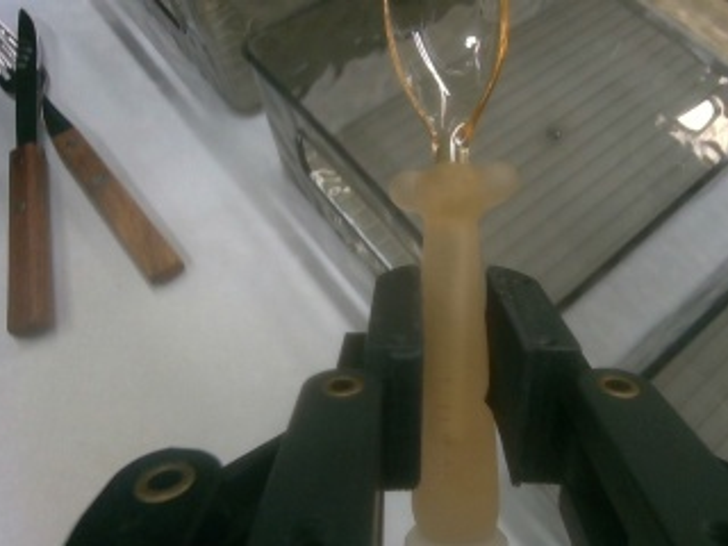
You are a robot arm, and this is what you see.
- Am I right that the point at (x=255, y=167) is closer to the camera than the point at (x=42, y=440), or not?
A. No
B. Yes
- A
- Say the depth of the point at (x=242, y=226).
A. 372 millimetres
B. 247 millimetres
C. 164 millimetres
- B
- Give me the range from the camera to the point at (x=123, y=189).
A. 148 millimetres
B. 411 millimetres
C. 89 millimetres
D. 247 millimetres
- D
